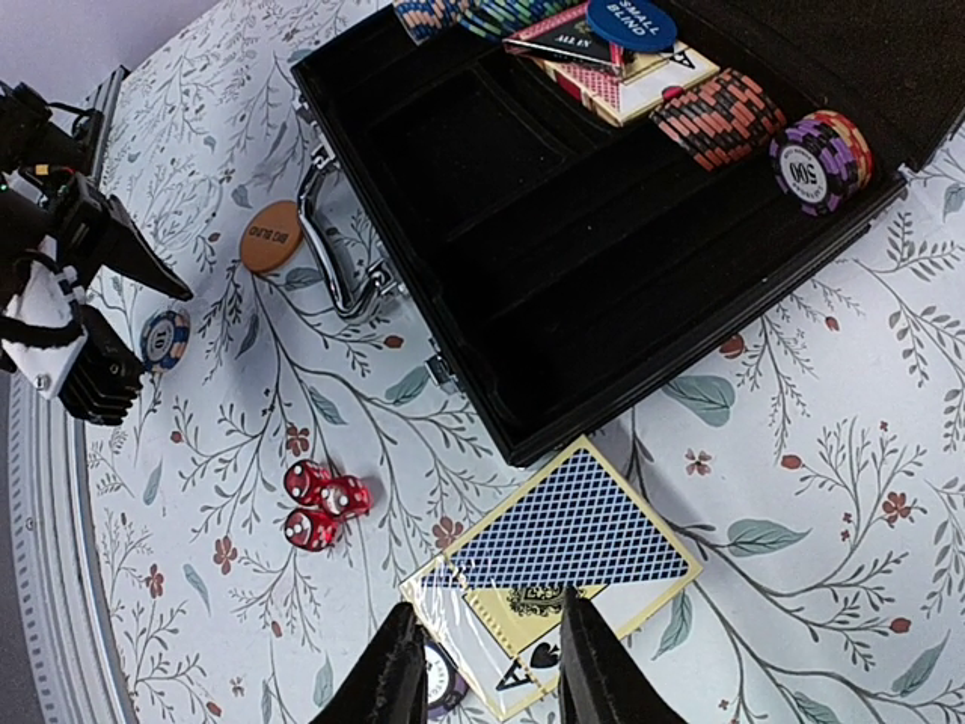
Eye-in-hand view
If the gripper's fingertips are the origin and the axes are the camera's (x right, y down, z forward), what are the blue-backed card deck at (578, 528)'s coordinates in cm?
(3.0, 0.5, 7.4)
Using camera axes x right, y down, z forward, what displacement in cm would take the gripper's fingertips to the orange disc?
(-12.6, -12.6, 18.6)
